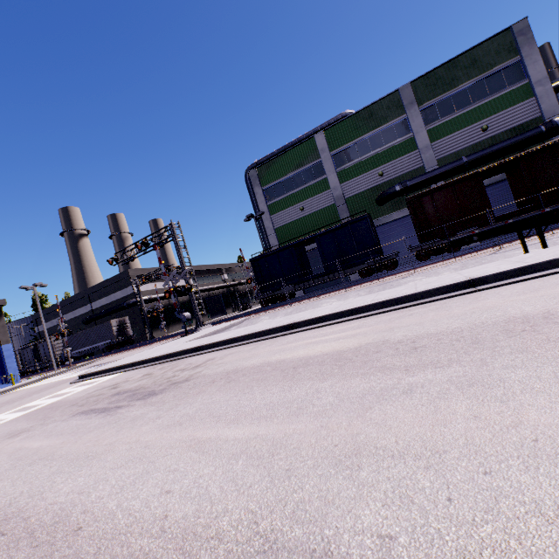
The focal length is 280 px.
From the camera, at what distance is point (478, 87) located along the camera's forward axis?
867 inches

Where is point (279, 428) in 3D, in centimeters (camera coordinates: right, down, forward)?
(0, 149, 280)

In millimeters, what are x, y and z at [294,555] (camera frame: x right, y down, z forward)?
(77, 1398, 1413)

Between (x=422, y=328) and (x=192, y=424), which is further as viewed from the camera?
(x=422, y=328)

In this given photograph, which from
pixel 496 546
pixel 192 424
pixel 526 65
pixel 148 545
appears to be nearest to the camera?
pixel 496 546

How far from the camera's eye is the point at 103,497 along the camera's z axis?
98.9 inches

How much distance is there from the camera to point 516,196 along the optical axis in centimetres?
1975

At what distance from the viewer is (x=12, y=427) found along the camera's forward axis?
7.18 meters

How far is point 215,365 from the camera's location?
7211mm

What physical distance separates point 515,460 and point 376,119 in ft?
95.9

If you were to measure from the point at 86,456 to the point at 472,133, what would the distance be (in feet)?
96.6

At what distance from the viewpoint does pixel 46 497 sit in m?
2.84

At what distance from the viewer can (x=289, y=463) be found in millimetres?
2184

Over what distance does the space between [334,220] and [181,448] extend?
26.6 m

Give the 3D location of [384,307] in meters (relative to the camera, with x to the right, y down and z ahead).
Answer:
(2.89, 0.76, 7.68)

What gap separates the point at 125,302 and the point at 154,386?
125 feet

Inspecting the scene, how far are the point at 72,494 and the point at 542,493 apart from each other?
12.3ft

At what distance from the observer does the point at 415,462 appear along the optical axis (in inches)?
70.7

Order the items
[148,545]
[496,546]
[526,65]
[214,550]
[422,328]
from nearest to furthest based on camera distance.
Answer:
1. [496,546]
2. [214,550]
3. [148,545]
4. [422,328]
5. [526,65]

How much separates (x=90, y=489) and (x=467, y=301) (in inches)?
263

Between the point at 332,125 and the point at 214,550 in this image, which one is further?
the point at 332,125

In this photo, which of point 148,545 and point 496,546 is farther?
point 148,545

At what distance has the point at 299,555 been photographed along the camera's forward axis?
1411 millimetres
